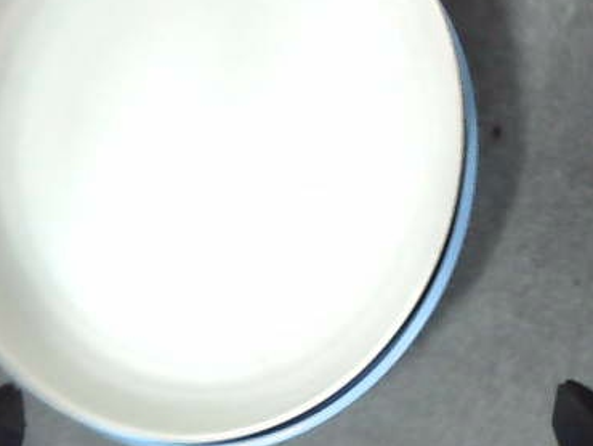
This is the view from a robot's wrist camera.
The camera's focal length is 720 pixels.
### I'd like the distance from the camera to the surface at (193, 379).
roughly 10.4 inches

### I'd like the distance from the camera to the surface at (569, 150).
roughly 9.2 inches

### I'd like the distance from the camera to the surface at (2, 84).
roughly 11.7 inches

### I'd like the distance from the camera to the surface at (305, 299).
roughly 10.1 inches

### I'd like the distance from the camera to the surface at (252, 153).
roughly 10.6 inches

### I'd like the distance from the camera to the surface at (318, 276).
roughly 10.1 inches

